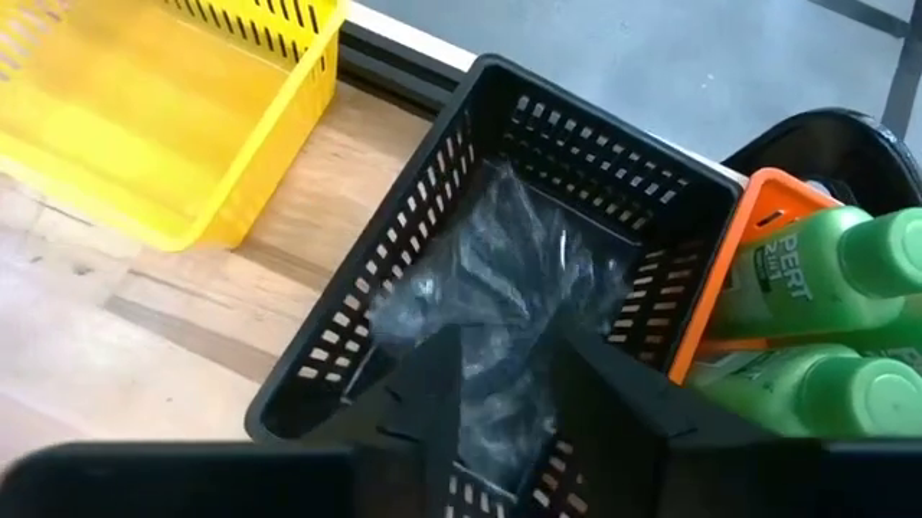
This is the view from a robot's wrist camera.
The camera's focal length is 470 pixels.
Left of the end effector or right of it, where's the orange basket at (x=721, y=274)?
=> right
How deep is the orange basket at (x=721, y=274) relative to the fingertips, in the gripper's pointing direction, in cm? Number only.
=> 4.9
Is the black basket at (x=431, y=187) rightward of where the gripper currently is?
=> No
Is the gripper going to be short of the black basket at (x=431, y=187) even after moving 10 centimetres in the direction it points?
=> No
